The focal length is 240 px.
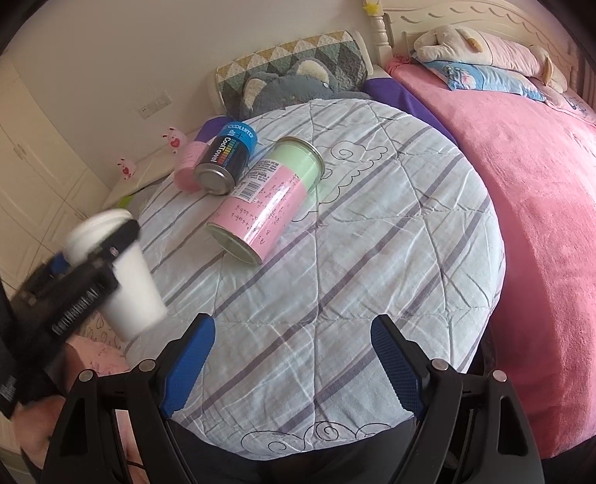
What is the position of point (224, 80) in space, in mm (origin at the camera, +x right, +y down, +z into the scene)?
(-333, -756, 875)

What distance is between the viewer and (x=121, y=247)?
129mm

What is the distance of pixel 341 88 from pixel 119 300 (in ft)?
3.285

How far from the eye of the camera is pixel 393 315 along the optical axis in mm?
165

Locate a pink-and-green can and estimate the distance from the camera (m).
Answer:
(267, 202), 0.207 m

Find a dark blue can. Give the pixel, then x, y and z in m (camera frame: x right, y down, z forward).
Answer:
[225, 160], at (-0.095, -0.109, 0.291)

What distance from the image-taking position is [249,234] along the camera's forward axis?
19.5cm

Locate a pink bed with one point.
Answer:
(546, 185)

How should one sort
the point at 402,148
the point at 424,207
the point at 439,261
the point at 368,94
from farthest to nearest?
1. the point at 368,94
2. the point at 402,148
3. the point at 424,207
4. the point at 439,261

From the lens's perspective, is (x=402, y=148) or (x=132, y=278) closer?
(x=132, y=278)

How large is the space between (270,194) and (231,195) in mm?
37

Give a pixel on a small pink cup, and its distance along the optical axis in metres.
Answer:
(189, 166), 0.323 metres

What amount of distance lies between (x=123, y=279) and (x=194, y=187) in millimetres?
246

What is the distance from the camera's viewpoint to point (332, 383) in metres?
0.149

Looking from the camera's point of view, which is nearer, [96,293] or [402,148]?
[96,293]

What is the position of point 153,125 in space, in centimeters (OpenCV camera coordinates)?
(-92.2, -77.1, 118.6)

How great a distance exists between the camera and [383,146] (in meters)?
0.283

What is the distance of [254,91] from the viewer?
827 mm

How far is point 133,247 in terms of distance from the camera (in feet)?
0.472

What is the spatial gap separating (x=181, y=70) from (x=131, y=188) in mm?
766

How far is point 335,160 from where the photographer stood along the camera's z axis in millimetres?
292
